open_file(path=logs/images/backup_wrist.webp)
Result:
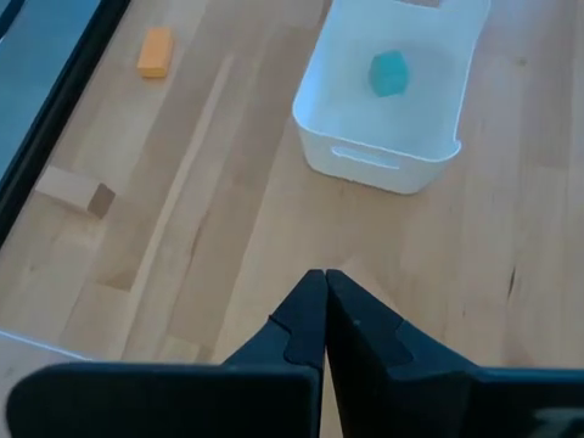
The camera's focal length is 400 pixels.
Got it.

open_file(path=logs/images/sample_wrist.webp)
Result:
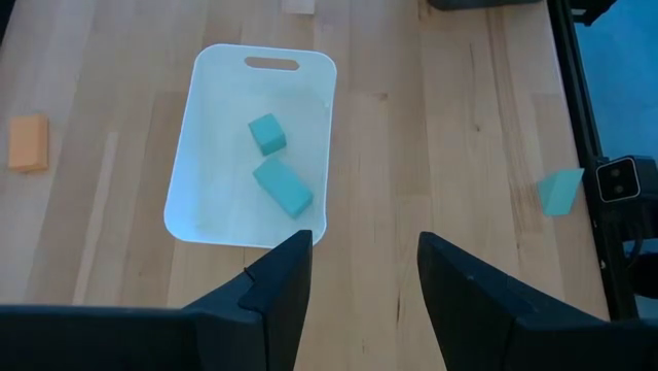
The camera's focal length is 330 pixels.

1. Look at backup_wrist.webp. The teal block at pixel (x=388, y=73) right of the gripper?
yes
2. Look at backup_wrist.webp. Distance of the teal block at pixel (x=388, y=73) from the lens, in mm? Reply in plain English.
About 401mm.
